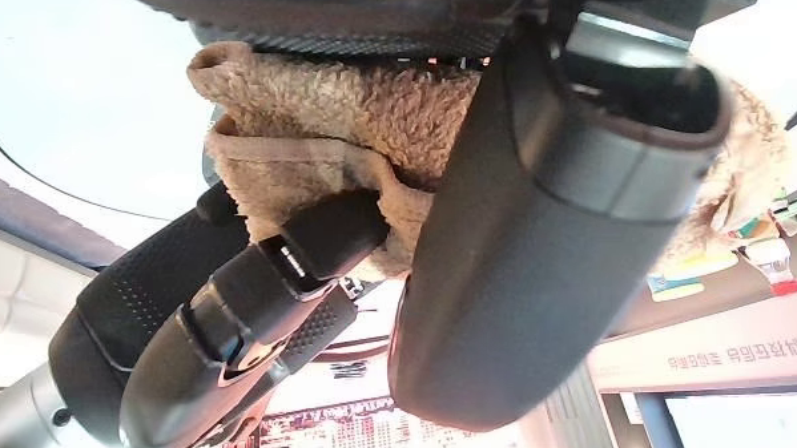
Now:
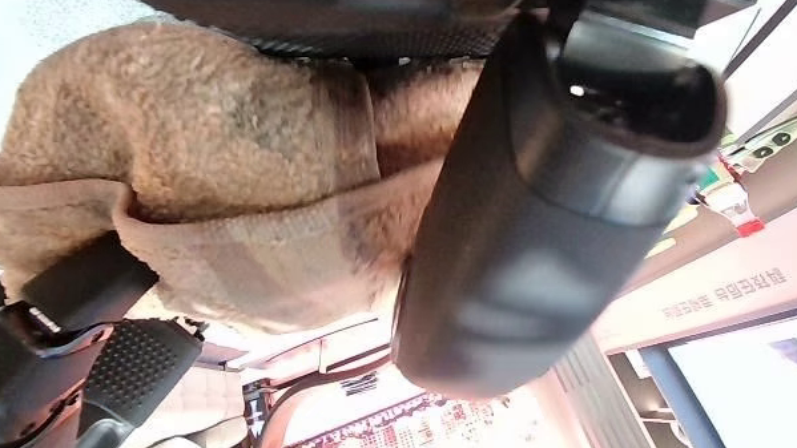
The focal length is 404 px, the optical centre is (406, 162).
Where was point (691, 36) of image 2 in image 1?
on the gripper
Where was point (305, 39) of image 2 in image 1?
on the gripper
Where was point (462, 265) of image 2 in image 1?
on the gripper
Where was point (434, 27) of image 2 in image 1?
on the gripper
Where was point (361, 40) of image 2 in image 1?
on the gripper
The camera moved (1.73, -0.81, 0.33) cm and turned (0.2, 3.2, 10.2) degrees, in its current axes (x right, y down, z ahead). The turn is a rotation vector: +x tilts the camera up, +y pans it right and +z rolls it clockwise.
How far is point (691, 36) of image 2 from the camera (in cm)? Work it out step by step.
Match in image 1: it moves with the camera, so can't triangulate
Depth by eye ≈ 5.2 cm
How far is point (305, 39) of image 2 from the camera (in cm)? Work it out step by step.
Match in image 1: it moves with the camera, so can't triangulate
Depth by eye ≈ 6.8 cm
